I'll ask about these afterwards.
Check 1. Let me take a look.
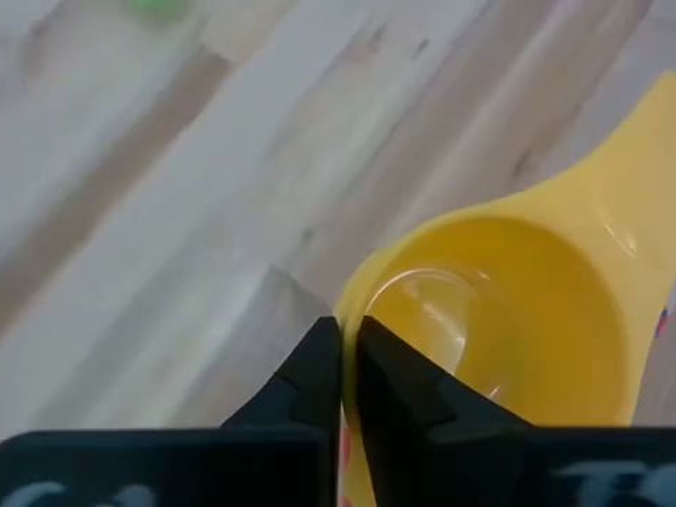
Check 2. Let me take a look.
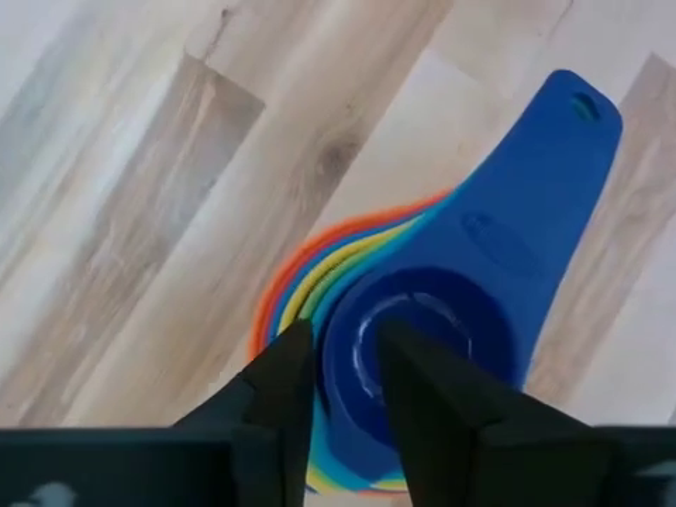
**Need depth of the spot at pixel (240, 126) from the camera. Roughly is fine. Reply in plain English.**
It's about 19 cm away.

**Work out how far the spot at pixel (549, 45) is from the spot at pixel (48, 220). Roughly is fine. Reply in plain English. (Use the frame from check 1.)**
30 cm

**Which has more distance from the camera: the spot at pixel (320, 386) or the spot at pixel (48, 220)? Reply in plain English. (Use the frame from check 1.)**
The spot at pixel (48, 220) is the more distant one.

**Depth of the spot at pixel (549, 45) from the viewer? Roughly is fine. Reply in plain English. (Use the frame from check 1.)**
28 cm or so.

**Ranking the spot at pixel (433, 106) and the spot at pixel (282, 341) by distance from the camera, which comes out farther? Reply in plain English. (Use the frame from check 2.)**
I'd go with the spot at pixel (433, 106).

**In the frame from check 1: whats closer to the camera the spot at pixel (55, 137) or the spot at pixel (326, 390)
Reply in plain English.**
I'd say the spot at pixel (326, 390).

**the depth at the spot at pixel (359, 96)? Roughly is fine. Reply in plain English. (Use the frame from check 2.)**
The camera is 20 cm from the spot at pixel (359, 96).

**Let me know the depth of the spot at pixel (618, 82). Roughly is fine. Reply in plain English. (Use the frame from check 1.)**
27 cm, roughly.

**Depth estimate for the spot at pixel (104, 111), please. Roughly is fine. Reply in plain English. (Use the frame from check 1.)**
It's 26 cm away.

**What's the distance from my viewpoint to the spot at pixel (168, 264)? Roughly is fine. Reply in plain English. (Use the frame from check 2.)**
It's roughly 18 cm from the lens.

